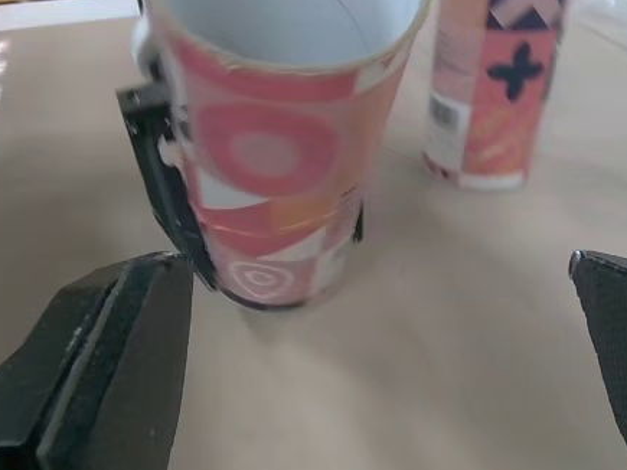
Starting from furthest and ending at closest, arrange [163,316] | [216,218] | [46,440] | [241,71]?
[216,218], [241,71], [163,316], [46,440]

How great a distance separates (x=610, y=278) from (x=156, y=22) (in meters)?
0.115

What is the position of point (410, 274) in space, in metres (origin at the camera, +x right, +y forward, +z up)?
(0.044, 0.261, -0.018)

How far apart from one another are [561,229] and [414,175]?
0.086 metres

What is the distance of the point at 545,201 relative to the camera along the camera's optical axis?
1.001 feet

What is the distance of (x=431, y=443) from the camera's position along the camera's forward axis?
191 millimetres

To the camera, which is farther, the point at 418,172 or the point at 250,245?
the point at 418,172

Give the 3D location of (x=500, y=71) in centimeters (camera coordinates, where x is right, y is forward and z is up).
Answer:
(9.4, 27.8, 8.2)

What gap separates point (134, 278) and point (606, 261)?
7.2 cm

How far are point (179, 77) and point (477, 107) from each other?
7.54 inches

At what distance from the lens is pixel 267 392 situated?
0.211 metres

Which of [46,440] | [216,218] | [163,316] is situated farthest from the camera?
[216,218]

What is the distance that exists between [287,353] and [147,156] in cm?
9.2

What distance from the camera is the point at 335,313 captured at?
0.242 m

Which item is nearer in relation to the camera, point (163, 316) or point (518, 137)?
point (163, 316)

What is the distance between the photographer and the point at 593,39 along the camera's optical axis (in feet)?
1.668

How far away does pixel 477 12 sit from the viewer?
0.268m

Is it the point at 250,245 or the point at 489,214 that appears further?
the point at 489,214

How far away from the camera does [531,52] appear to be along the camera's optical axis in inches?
10.72

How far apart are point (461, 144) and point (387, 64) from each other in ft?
0.587

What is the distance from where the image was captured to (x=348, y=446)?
19.2 centimetres

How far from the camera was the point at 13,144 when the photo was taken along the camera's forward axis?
370 mm

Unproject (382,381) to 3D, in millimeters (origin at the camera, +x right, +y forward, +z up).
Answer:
(26, 213, -55)
